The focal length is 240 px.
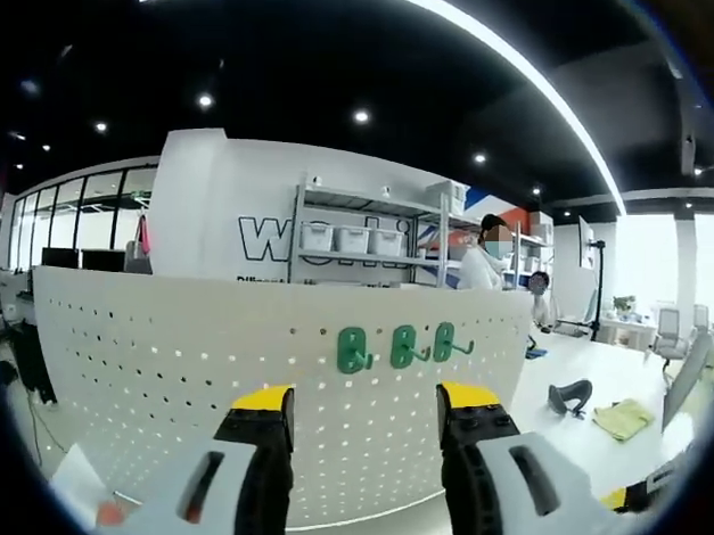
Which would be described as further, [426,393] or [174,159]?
[174,159]

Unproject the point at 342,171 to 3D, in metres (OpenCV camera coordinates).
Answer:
(-0.178, -1.139, 2.693)

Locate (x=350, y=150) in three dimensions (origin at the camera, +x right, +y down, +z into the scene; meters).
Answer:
(-0.090, -1.457, 2.759)

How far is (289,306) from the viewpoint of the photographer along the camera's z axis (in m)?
0.185

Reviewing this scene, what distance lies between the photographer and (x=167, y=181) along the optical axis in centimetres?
182.8

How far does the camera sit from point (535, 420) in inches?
16.75

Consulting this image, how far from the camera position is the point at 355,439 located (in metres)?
0.207

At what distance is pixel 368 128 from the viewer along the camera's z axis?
2.494 m

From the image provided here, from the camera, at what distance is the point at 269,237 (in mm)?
2432

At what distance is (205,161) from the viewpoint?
2.005 meters

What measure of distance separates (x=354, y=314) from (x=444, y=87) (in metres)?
2.566

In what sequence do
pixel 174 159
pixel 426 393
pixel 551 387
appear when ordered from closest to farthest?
1. pixel 426 393
2. pixel 551 387
3. pixel 174 159

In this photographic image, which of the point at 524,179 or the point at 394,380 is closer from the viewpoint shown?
the point at 394,380

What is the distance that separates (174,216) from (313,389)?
8.449 ft

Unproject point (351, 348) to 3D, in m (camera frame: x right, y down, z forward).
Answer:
(-0.005, 0.071, 0.202)

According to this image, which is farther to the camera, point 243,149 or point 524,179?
point 524,179

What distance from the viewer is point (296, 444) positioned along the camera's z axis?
0.186 meters

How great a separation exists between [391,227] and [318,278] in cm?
109.3

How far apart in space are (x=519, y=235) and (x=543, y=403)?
305.8cm

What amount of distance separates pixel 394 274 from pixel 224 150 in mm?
2507

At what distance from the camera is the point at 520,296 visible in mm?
286

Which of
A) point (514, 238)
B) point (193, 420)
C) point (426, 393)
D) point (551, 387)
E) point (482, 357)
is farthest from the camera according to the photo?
point (514, 238)

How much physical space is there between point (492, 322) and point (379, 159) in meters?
2.987
